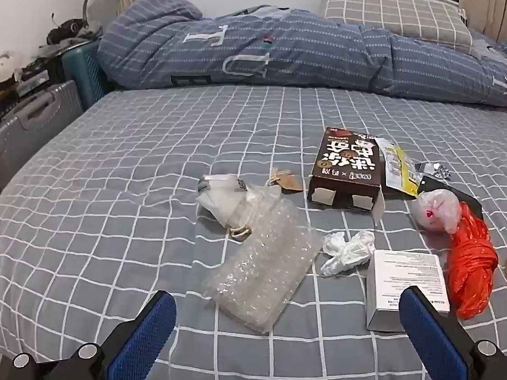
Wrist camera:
the way the brown snack box located at (347, 171) has to move sideways to be horizontally centred in the shot: left.
the depth move for the brown snack box located at (347, 171) to reach the white carton located at (392, 272), relative to the camera, is closer
Vertical direction in the photo, the brown snack box located at (347, 171) to the white tissue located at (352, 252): down.
Toward the brown snack box located at (347, 171), the white carton located at (392, 272) must move in the image in this vertical direction: up.
